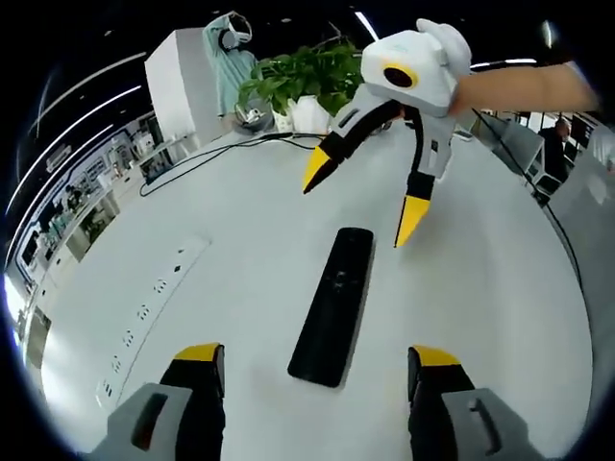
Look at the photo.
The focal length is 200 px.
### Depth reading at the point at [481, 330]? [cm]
12.5

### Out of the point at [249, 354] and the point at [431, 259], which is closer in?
point at [249, 354]

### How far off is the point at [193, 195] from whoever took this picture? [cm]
36.7

